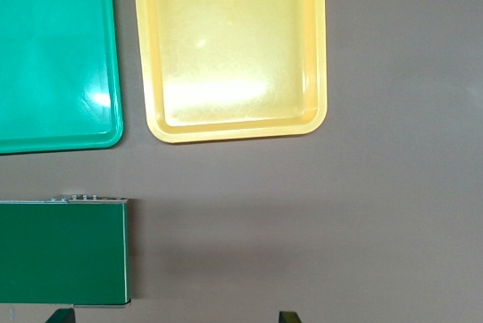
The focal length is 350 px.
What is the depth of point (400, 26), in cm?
51.0
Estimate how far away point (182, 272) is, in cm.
56.6
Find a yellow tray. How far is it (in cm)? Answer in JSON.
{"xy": [233, 46], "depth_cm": 51.6}
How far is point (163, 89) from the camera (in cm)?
52.5
